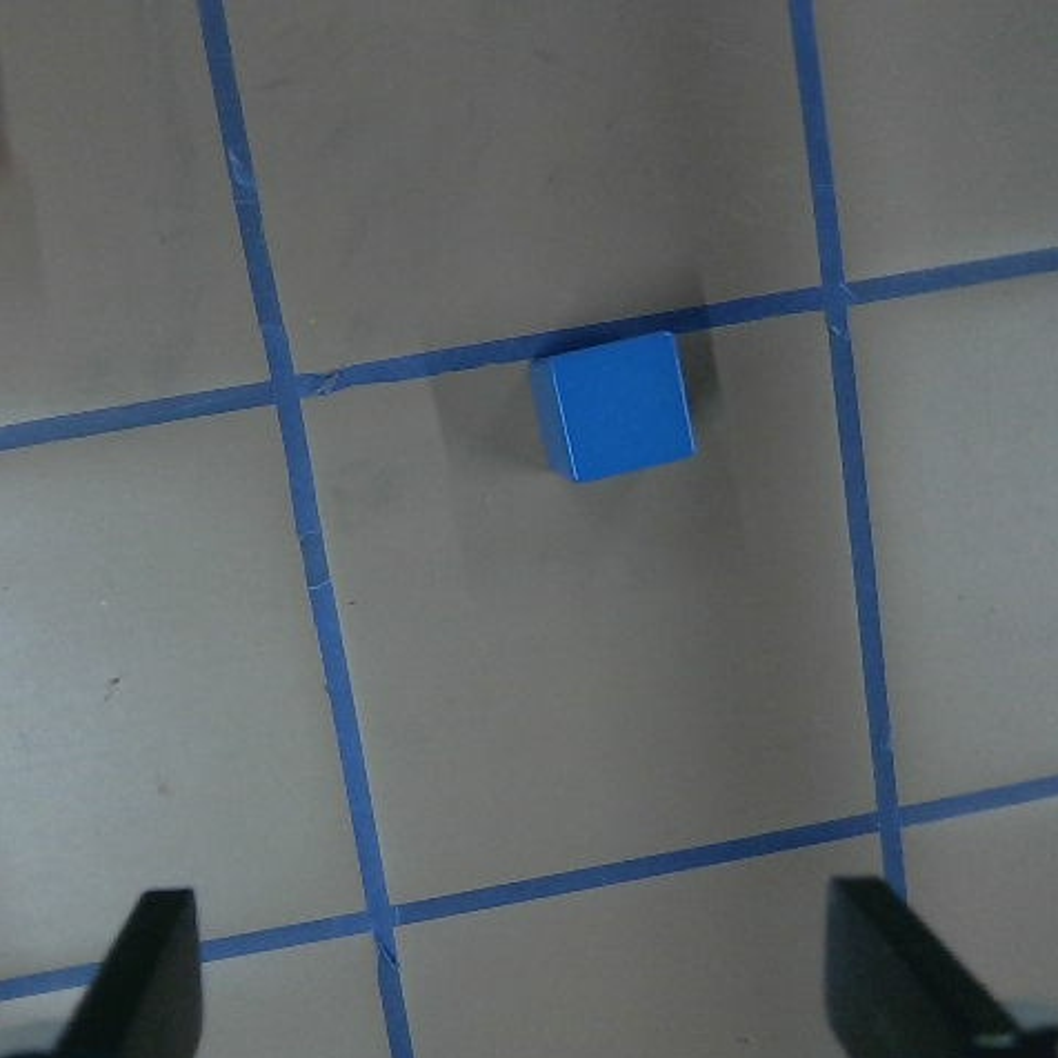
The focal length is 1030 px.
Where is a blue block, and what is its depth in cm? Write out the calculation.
Position in the image: (614, 416)
Opposite edges: (541, 425), (685, 393)
Size in the image = √((685 - 541)² + (425 - 393)²) = 148 px
Physical size ≈ 5.8 cm
Depth = focal length × physical size / size in the image = 1030 × 5.8 / 148 = 40.4 cm
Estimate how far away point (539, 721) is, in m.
0.461
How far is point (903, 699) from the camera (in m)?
0.471
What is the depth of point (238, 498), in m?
0.437
